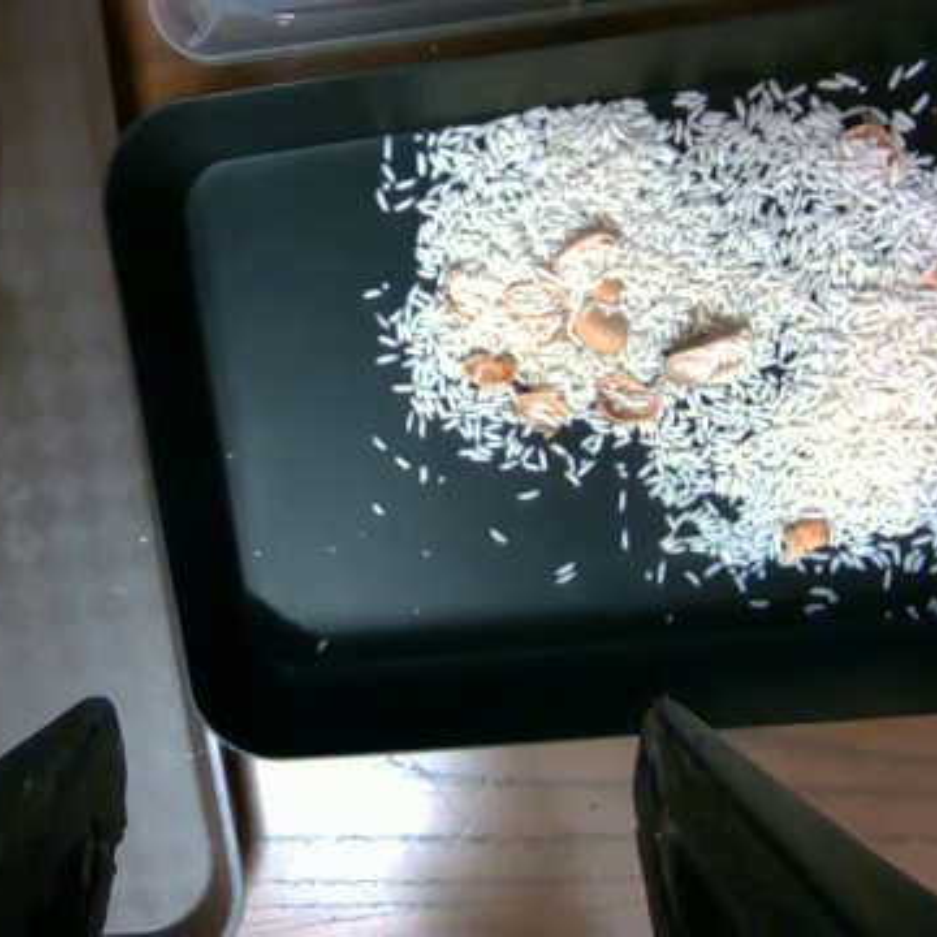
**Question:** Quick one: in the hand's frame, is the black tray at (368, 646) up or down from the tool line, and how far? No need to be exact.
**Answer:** Move 0.10 m down.

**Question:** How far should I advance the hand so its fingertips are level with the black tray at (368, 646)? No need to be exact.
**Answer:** Looks like 0.16 m.

